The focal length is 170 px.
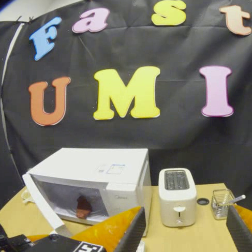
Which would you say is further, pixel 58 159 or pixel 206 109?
pixel 206 109

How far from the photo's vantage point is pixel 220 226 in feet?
1.357

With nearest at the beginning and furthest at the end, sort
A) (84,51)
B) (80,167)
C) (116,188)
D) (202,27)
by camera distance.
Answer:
1. (116,188)
2. (80,167)
3. (202,27)
4. (84,51)

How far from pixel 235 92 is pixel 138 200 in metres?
0.744

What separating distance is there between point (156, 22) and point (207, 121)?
0.732 m

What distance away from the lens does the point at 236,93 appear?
70.7cm

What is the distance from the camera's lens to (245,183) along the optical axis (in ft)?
2.457

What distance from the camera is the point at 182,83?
0.809 m

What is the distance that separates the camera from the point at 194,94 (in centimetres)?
78.8

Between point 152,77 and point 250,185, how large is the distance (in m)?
0.949

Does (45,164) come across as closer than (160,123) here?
Yes

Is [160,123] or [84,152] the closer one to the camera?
[84,152]

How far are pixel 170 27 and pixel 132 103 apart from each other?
1.792 feet

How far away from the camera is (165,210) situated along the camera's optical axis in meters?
0.473

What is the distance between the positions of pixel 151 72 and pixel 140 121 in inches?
12.20

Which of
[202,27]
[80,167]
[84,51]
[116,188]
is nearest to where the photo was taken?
[116,188]

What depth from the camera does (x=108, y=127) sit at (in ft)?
3.040

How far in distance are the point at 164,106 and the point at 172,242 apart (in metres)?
0.717

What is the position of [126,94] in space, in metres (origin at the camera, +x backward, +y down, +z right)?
(-0.900, -0.192, -0.007)

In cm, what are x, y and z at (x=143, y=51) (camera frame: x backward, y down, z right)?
(-83.9, -47.0, 6.4)

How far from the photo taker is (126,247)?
8.1 cm

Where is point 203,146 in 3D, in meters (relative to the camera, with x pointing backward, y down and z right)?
(-0.804, 0.123, 0.411)

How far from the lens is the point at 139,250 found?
1.243ft
